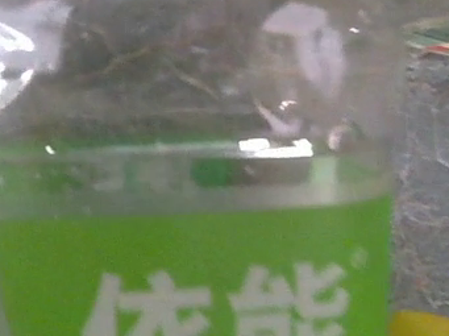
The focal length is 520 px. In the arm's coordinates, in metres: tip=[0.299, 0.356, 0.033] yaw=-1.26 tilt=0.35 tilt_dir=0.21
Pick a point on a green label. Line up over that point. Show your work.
Green label: pixel (174, 264)
Going straight down, the gripper lands at: (178, 299)
Gap right in the image ≈ -0.003 m
Gap up in the image ≈ 0.028 m
Image right, in the arm's axes = (cos(yaw), sin(yaw)) = (cos(-1.26), sin(-1.26)) = (0.306, -0.952)
Image up, in the arm's axes = (-sin(yaw), cos(yaw)) = (0.952, 0.306)
Move = gap right * image right + gap up * image up = -0.003 * (0.306, -0.952) + 0.028 * (0.952, 0.306) = (0.026, 0.011) m
Target = tip + move = (0.299, 0.356) + (0.026, 0.011) = (0.325, 0.367) m
Length of the move = sqrt(0.026^2 + 0.011^2) = 0.028 m
Lined up before moving (within 0.02 m)? 0.028 >= 0.02, so no
